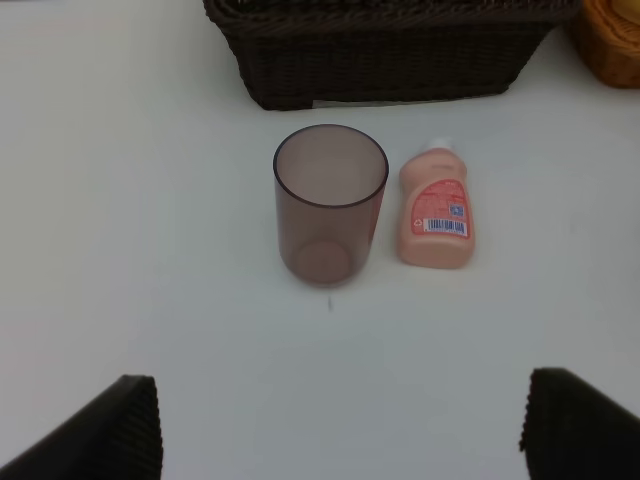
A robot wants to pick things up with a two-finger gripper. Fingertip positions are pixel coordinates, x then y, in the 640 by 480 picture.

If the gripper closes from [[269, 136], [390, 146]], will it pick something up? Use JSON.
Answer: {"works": false, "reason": "slips"}

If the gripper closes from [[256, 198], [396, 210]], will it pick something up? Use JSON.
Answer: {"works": true}

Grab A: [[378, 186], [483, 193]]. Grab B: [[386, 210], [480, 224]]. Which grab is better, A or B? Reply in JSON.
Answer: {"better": "A", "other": "blocked"}

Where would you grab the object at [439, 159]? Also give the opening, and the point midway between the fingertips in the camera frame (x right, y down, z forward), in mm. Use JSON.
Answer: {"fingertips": [[372, 185], [488, 198]], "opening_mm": 90, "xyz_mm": [81, -41, 470]}

